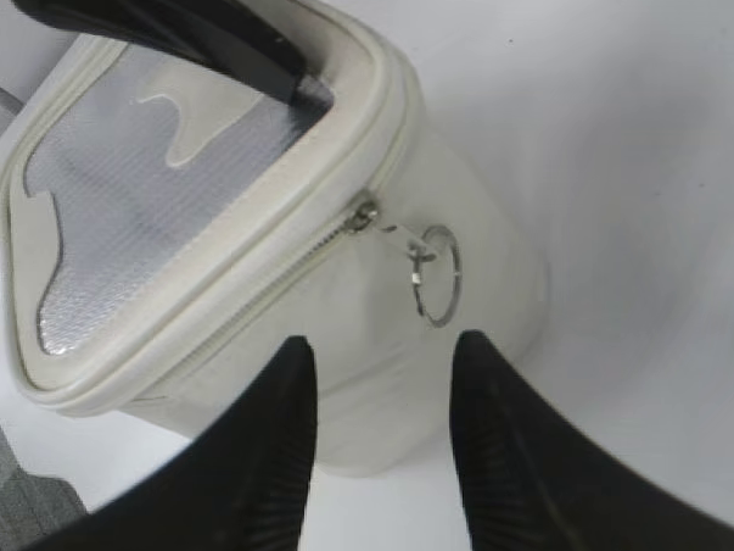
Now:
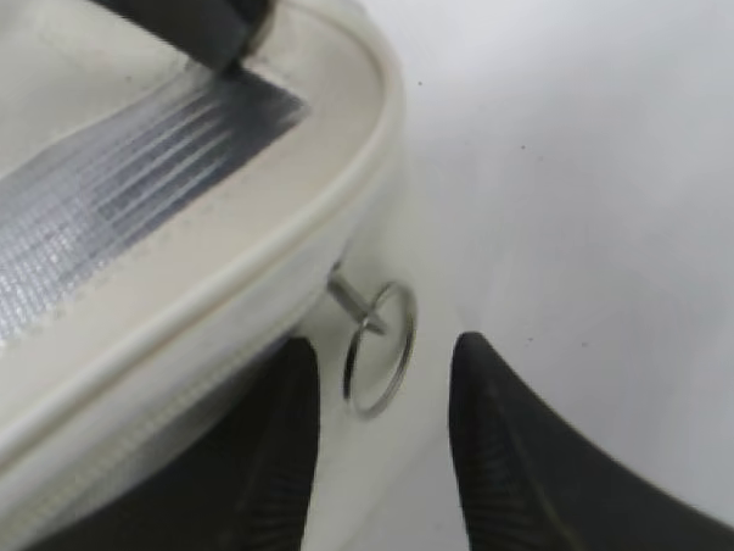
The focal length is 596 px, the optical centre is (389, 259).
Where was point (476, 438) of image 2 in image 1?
on the gripper
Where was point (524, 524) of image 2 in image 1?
on the gripper
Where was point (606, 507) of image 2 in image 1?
on the gripper
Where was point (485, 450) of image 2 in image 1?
on the gripper
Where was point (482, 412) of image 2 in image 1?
on the gripper
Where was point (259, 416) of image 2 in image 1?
on the gripper
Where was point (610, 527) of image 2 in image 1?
on the gripper
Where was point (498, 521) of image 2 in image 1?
on the gripper
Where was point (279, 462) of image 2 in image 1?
on the gripper
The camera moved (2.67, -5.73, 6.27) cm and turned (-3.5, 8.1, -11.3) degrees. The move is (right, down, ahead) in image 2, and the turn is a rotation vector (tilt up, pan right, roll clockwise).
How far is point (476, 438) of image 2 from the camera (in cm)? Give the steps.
Match in image 1: it moves with the camera, so can't triangulate
Estimated depth ~ 9.6 cm
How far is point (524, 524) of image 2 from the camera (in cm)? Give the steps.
Match in image 1: it moves with the camera, so can't triangulate
Estimated depth ~ 6.8 cm
